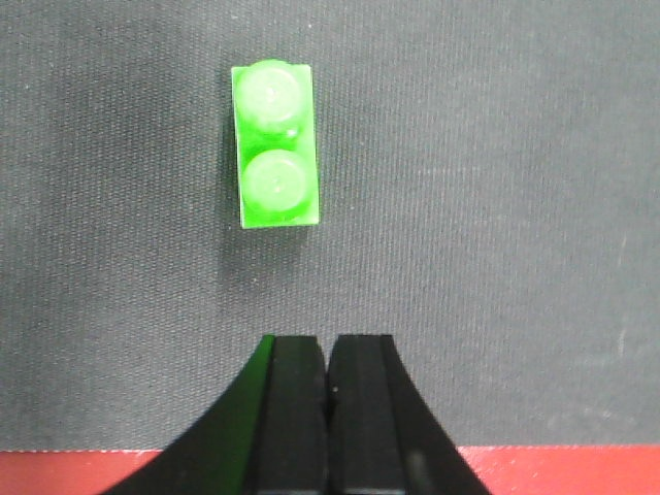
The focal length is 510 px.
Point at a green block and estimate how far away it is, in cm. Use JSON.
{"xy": [273, 98], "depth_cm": 18.9}
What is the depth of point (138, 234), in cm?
23.2
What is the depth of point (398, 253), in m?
0.243
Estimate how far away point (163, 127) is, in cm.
23.1
